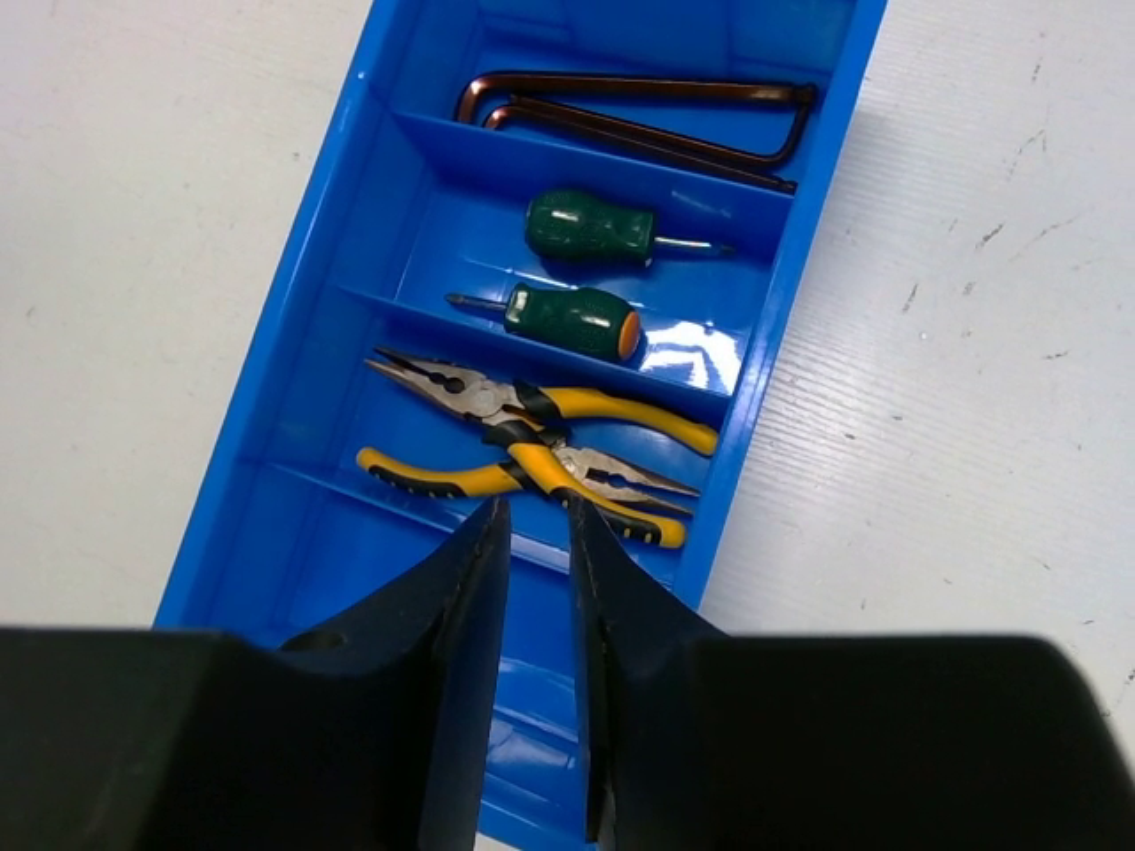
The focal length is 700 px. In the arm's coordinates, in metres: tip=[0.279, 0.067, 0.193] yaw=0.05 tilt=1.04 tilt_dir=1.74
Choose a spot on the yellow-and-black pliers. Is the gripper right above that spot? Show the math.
Yellow-and-black pliers: pixel (515, 412)
Where the gripper would land: (629, 526)
Error right in the picture: about -0.048 m
Error up in the picture: about 0.050 m
Picture right, in the arm's axes = (cos(yaw), sin(yaw)) = (cos(0.05), sin(0.05)) = (0.999, 0.050)
Picture up, in the arm's axes = (-sin(yaw), cos(yaw)) = (-0.050, 0.999)
Move = error right * picture right + error up * picture up = -0.048 * (0.999, 0.050) + 0.050 * (-0.050, 0.999) = (-0.050, 0.048) m
Target = tip + move = (0.279, 0.067) + (-0.050, 0.048) = (0.229, 0.115) m
Distance to move = sqrt((-0.050)^2 + 0.048^2) = 0.069 m
Lined up (within 0.02 m)? 0.069 >= 0.02, so no
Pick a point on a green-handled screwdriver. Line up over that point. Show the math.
Green-handled screwdriver: pixel (586, 320)
Where the gripper would land: (629, 526)
Error right in the picture: about -0.014 m
Error up in the picture: about 0.089 m
Picture right, in the arm's axes = (cos(yaw), sin(yaw)) = (cos(0.05), sin(0.05)) = (0.999, 0.050)
Picture up, in the arm's axes = (-sin(yaw), cos(yaw)) = (-0.050, 0.999)
Move = error right * picture right + error up * picture up = -0.014 * (0.999, 0.050) + 0.089 * (-0.050, 0.999) = (-0.018, 0.088) m
Target = tip + move = (0.279, 0.067) + (-0.018, 0.088) = (0.261, 0.155) m
Distance to move = sqrt((-0.018)^2 + 0.088^2) = 0.090 m
Lined up to begin with (within 0.02 m)? 0.090 >= 0.02, so no
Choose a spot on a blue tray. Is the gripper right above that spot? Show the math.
Blue tray: pixel (412, 211)
Where the gripper would land: (629, 526)
Error right in the picture: about -0.105 m
Error up in the picture: about 0.155 m
Picture right, in the arm's axes = (cos(yaw), sin(yaw)) = (cos(0.05), sin(0.05)) = (0.999, 0.050)
Picture up, in the arm's axes = (-sin(yaw), cos(yaw)) = (-0.050, 0.999)
Move = error right * picture right + error up * picture up = -0.105 * (0.999, 0.050) + 0.155 * (-0.050, 0.999) = (-0.113, 0.150) m
Target = tip + move = (0.279, 0.067) + (-0.113, 0.150) = (0.166, 0.217) m
Distance to move = sqrt((-0.113)^2 + 0.150^2) = 0.188 m
Lined up (within 0.02 m)? 0.188 >= 0.02, so no
